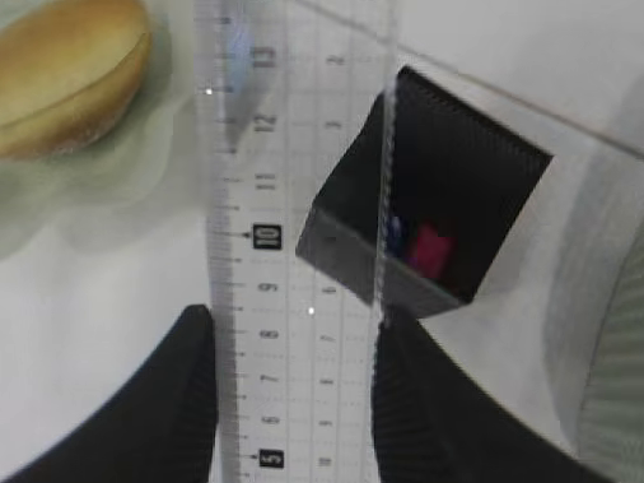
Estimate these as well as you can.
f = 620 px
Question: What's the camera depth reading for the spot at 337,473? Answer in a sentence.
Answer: The depth is 13.1 cm.

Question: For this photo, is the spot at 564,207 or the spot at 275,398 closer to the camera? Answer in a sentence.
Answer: The nearer one is the spot at 275,398.

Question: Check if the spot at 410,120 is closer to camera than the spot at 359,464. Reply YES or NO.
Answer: NO

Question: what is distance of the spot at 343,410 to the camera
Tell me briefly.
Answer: About 12.4 cm.

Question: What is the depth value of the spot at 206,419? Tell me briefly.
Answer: 10.4 cm from the camera.

